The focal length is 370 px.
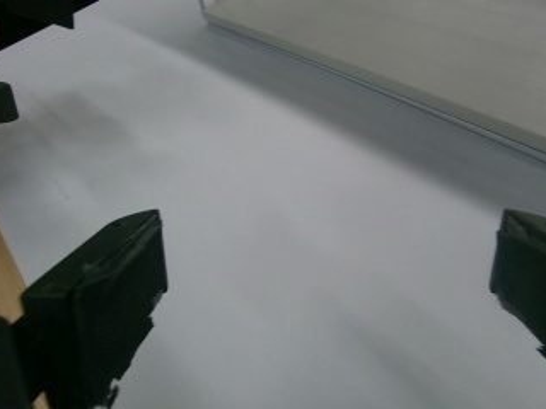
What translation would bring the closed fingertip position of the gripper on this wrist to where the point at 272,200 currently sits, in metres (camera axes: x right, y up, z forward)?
(-0.016, 0.009, 0.105)

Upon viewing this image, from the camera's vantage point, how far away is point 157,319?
18.9 cm

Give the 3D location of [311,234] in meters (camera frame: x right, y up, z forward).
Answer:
(0.021, -0.016, 0.197)

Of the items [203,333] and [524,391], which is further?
[203,333]

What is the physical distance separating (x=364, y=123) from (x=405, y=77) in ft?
0.12

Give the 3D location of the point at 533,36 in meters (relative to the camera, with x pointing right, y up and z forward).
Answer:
(0.168, 0.108, 0.227)

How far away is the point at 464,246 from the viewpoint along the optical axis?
0.567 feet

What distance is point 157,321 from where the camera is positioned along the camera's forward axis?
0.19 metres

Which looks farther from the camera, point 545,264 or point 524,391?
point 524,391

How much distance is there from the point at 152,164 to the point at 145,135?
0.111 ft

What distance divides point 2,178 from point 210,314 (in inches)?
8.19

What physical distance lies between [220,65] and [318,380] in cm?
25.7

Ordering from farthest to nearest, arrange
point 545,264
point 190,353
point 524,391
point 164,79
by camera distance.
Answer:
point 164,79, point 190,353, point 524,391, point 545,264

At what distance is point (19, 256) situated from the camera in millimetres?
234

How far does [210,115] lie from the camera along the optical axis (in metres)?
0.28

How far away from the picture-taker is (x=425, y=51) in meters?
0.24

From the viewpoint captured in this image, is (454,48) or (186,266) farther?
(454,48)

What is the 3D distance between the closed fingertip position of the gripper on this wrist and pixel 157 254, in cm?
4.9

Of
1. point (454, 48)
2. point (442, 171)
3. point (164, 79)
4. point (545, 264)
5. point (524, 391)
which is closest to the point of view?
point (545, 264)

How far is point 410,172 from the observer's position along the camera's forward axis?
0.21 m

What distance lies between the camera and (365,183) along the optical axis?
0.684ft

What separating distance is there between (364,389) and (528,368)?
2.53 inches

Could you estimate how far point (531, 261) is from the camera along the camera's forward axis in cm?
7.6

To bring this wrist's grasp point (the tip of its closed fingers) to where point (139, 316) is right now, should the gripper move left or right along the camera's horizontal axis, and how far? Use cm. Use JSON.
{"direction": "left", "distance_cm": 4.4}

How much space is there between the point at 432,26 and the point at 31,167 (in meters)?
0.31

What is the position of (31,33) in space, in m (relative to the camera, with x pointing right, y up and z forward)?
(-0.270, 0.193, 0.431)

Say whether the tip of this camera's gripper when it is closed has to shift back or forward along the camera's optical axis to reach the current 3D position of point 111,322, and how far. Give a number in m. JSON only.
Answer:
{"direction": "back", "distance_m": 0.042}
